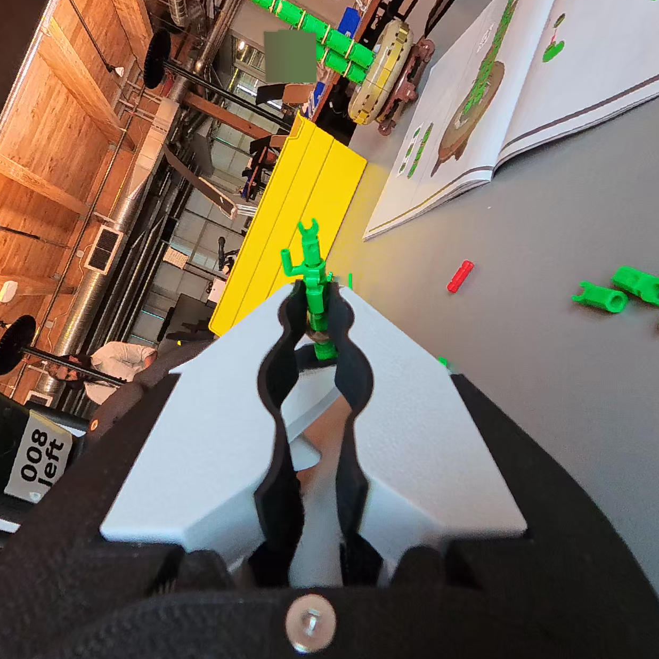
Input: How much more distant than the surface at <10, 413> is the surface at <405, 264>?
Options: 84 mm | 42 mm | 168 mm | 337 mm
Output: 84 mm
Input: Ranking the surface at <228, 587> and the surface at <575, 135> by distance from the camera, which comes out farther?
Options: the surface at <228, 587> | the surface at <575, 135>
Output: the surface at <575, 135>
Input: I need to know: is the surface at <445, 62> over 200 mm from the camera?
Options: Yes | No
Output: Yes
Input: Work out how far the surface at <595, 383> is from the camera's viewpoint.
Options: 112 mm | 73 mm
Output: 112 mm
